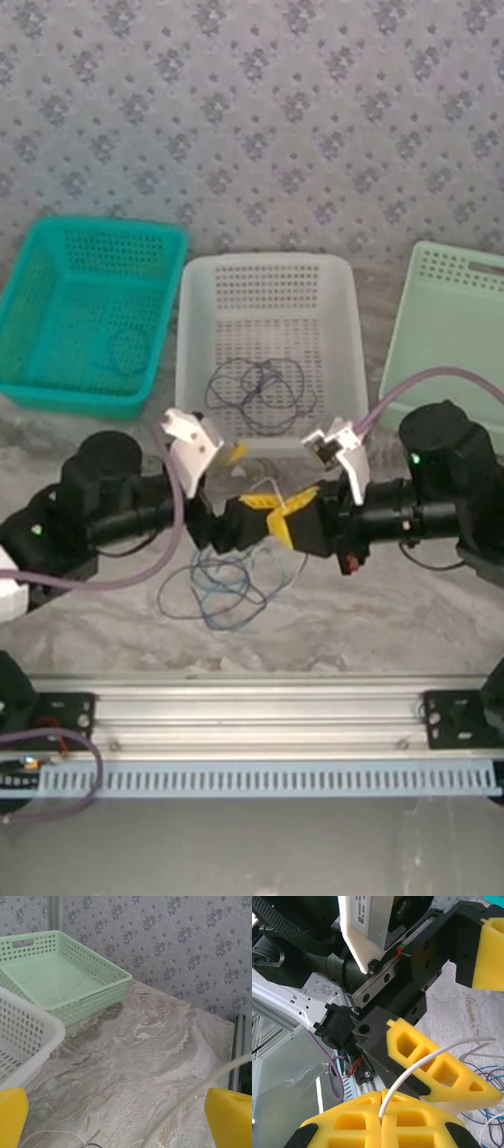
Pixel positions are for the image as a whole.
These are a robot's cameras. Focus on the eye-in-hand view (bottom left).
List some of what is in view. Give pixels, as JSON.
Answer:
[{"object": "white cable", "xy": [215, 1077]}]

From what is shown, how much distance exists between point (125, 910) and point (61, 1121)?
2.041ft

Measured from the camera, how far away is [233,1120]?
0.075 m

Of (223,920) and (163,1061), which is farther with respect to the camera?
(223,920)

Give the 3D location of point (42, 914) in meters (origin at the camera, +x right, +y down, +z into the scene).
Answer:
(-0.303, -0.390, 0.721)

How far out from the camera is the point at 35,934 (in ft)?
1.967

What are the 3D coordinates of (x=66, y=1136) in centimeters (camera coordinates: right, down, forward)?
(-8.7, 16.7, 29.2)

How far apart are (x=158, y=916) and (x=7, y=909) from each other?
1.491 ft

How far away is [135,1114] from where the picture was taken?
1.122 feet

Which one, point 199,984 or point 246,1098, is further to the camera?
point 199,984

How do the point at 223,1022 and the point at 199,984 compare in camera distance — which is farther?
the point at 199,984

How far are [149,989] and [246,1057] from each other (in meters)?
0.320

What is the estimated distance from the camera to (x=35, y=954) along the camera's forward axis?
629 millimetres

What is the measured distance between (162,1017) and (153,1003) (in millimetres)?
62

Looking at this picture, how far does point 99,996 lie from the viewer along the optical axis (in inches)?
18.40

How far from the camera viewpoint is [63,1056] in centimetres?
39.5

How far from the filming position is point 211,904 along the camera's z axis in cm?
55.4

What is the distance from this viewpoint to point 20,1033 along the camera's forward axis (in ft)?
1.144
